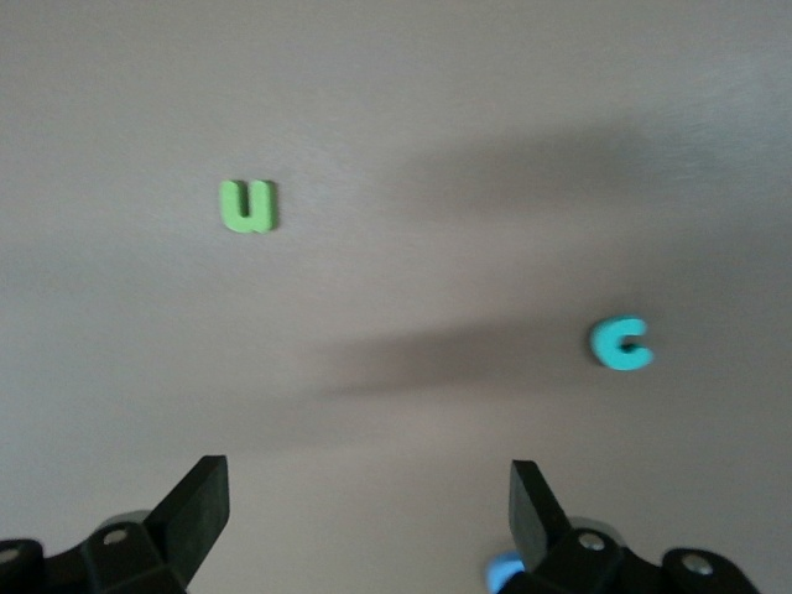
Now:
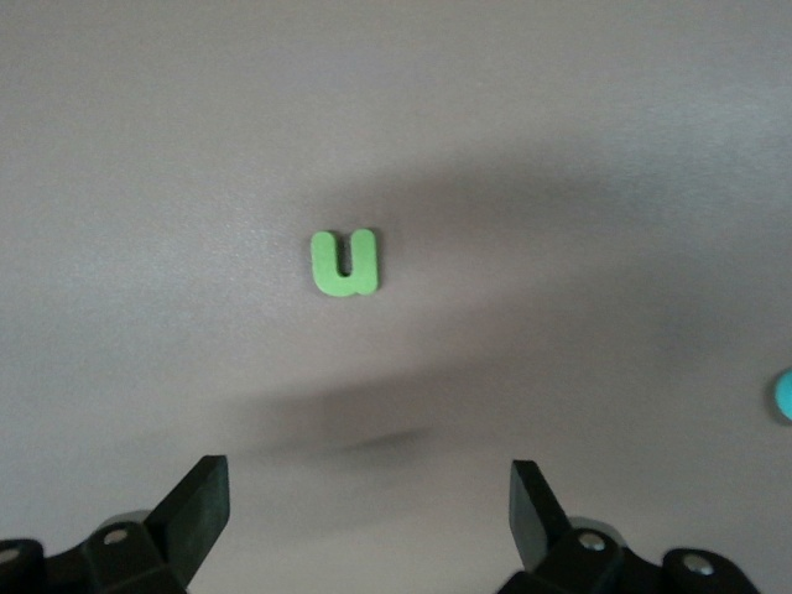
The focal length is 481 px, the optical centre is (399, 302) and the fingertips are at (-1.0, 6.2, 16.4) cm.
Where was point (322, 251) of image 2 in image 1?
[228, 196]
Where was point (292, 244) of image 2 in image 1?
[209, 188]
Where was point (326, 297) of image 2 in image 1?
[230, 232]
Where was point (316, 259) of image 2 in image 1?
[223, 201]
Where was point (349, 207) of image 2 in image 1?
[256, 162]
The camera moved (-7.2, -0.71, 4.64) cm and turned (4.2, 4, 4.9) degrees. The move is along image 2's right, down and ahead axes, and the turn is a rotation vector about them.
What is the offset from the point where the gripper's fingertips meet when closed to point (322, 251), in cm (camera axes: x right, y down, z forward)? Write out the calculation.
Match in image 1: (228, 196)
Lens distortion: small
With the camera's turn undone = (228, 196) rotated by (-4.2, -4, -4.9) degrees = (184, 247)
Parallax in x = 184 - 322 = -138 px
Pixels from centre = 184 - 399 = -215 px
Depth = (focal length * move right - pixels from centre * move ahead) / parallax = (481 * (-7.2) - (-215) * 4.64) / (-138) = (-3463.2 - (-997.6)) / (-138) = -2465.6 / (-138) = 17.9 cm
Right of the camera = (x - centre x) * depth / focal length = (322 - 399) * 17.9 / 481 = -2.9 cm
Down from the camera = (y - centre y) * depth / focal length = (251 - 302) * 17.9 / 481 = -1.9 cm
Offset = (right, down, depth) - fingertips = (-2.9, -1.9, 17.9) - (-1.0, 6.2, 16.4) = (-1.9, -8.1, 1.5) cm
Between the fingers? no
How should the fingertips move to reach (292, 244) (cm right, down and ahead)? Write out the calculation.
Match in image 1: (209, 188)
Lens distortion: small
With the camera's turn undone = (209, 188) rotated by (-4.2, -4, -4.9) degrees = (164, 240)
Parallax in x = 164 - 292 = -128 px
Pixels from centre = 164 - 399 = -235 px
Depth = (focal length * move right - pixels from centre * move ahead) / parallax = (481 * (-7.2) - (-235) * 4.64) / (-128) = (-3463.2 - (-1090.4)) / (-128) = -2372.8 / (-128) = 18.5 cm
Right of the camera = (x - centre x) * depth / focal length = (292 - 399) * 18.5 / 481 = -4.1 cm
Down from the camera = (y - centre y) * depth / focal length = (244 - 302) * 18.5 / 481 = -2.2 cm
Offset = (right, down, depth) - fingertips = (-4.1, -2.2, 18.5) - (-1.0, 6.2, 16.4) = (-3.1, -8.4, 2.1) cm
Between the fingers? no
